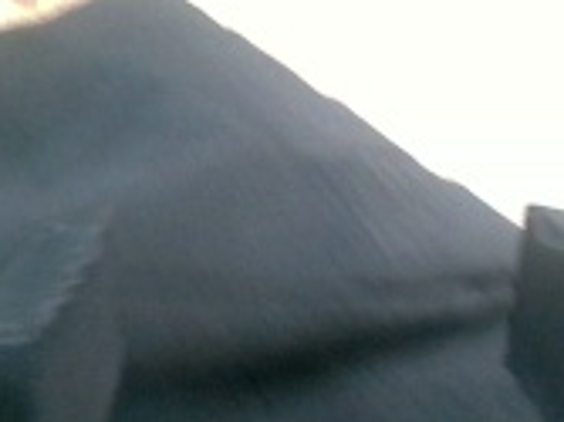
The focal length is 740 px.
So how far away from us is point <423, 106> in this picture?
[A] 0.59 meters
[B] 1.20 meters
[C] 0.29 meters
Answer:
[C]
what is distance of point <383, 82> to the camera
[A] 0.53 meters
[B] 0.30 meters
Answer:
[B]
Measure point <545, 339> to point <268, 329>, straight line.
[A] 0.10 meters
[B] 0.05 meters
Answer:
[A]
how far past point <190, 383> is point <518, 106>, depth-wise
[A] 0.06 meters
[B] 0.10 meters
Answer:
[B]
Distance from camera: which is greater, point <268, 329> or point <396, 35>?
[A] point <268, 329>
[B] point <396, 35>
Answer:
[B]
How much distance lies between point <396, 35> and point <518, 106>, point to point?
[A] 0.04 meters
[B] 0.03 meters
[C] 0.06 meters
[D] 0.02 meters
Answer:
[C]
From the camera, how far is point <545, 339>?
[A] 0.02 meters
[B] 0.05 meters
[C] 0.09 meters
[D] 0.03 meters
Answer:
[C]
